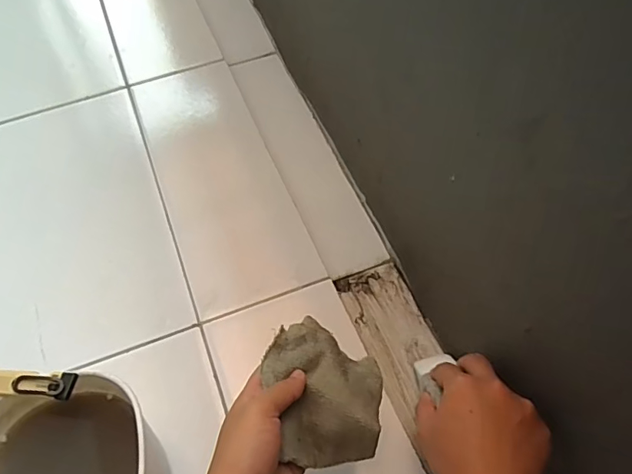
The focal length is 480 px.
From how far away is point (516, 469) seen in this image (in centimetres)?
31.4

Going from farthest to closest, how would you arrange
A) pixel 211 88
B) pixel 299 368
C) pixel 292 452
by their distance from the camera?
pixel 211 88 → pixel 299 368 → pixel 292 452

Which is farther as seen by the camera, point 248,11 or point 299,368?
point 248,11

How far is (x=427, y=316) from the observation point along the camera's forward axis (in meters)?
0.518

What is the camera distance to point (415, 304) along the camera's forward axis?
1.744 feet

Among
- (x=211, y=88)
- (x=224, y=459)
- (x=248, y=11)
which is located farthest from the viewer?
(x=248, y=11)

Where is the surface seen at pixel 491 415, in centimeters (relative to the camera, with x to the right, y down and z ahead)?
(11.9, 12.3, 33.5)

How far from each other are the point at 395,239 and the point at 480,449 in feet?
0.851

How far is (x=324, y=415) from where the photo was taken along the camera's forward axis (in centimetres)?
34.0

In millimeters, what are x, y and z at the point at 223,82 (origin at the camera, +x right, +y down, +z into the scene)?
(-138, -226, 708)

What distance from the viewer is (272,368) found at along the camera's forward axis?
35.3cm

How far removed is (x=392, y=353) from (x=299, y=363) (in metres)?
0.173

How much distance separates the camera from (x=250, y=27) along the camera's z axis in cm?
77.5

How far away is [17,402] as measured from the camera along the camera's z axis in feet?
1.201

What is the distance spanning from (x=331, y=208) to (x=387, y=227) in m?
0.077

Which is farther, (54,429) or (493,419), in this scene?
(54,429)

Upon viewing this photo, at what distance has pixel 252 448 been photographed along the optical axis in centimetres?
28.3

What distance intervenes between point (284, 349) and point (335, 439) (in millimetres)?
74

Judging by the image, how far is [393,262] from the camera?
0.558 meters

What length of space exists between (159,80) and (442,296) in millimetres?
518

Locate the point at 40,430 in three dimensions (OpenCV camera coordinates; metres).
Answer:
(-0.235, 0.165, 0.390)

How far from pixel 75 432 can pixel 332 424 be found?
244 millimetres

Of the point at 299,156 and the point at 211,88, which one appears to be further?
the point at 211,88
